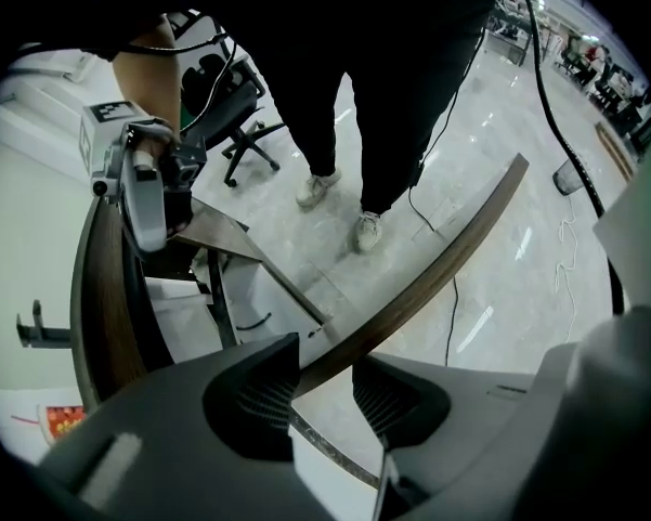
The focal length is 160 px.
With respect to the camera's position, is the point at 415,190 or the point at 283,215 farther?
the point at 283,215

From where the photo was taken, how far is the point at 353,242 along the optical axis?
765mm

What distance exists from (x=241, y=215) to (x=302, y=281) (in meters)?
0.619

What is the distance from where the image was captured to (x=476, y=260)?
2.116 ft

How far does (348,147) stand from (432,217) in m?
0.632

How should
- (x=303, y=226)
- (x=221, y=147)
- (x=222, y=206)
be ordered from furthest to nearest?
(x=221, y=147)
(x=222, y=206)
(x=303, y=226)

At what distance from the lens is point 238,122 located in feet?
2.026

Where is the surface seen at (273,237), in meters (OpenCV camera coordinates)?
(-0.287, -0.126, 0.879)

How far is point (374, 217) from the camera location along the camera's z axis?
2.273 feet

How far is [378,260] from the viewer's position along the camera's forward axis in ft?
2.377

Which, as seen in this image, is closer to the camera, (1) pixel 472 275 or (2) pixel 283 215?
(1) pixel 472 275

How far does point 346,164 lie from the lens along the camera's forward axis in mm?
857

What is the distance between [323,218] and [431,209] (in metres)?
0.546

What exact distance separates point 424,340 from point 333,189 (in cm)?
88.5

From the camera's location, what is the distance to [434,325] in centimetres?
63.8

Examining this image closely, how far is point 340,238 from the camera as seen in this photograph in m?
0.785

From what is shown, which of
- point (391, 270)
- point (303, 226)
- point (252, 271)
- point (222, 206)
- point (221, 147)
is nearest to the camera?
point (252, 271)

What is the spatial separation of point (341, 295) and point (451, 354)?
61.3 cm

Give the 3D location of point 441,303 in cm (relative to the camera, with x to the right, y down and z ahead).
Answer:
(52.5, 19.7, 64.0)

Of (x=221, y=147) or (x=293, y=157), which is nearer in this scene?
(x=293, y=157)

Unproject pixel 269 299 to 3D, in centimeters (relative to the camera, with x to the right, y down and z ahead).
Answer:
(-19.9, 13.8, 55.4)

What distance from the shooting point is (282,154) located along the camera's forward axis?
998 mm

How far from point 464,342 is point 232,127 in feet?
5.045
